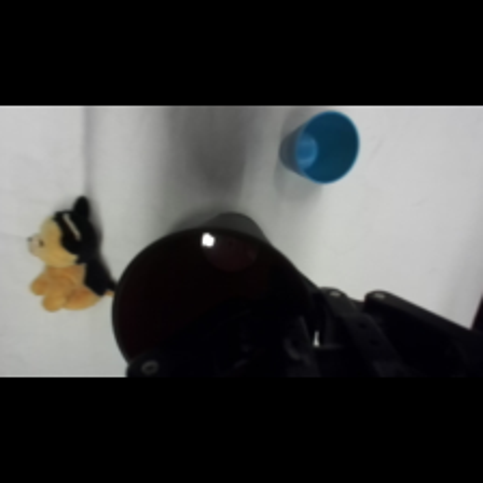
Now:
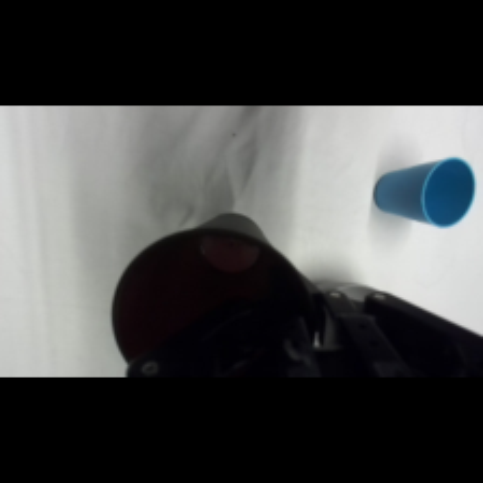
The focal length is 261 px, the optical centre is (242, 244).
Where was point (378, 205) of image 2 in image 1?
[283, 164]
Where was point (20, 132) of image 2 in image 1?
out of view
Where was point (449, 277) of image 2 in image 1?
[366, 245]
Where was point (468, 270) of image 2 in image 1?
[389, 240]
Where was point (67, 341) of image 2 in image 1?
out of view
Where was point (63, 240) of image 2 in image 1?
out of view
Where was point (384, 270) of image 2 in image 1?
[292, 230]
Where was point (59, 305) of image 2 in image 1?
out of view
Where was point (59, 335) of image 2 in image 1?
out of view
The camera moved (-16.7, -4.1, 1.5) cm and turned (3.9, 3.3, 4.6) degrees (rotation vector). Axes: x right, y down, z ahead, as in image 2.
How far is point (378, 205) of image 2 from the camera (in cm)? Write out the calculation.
Match in image 1: (283, 164)
Lens distortion: small
With the camera's turn undone = (283, 164) rotated by (-3.9, -3.3, -4.6) degrees = (261, 181)
Parallax in x = 261 - 378 = -117 px
Pixels from centre = 261 - 242 = 19 px
Depth = (focal length * move right - pixels from centre * move ahead) / parallax = (261 * (-16.7) - 19 * 1.5) / (-117) = (-4358.7 - 28.5) / (-117) = -4387.2 / (-117) = 37.5 cm
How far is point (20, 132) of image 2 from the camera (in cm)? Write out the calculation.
Match in image 1: out of view, so can't triangulate
Depth: about 25.2 cm
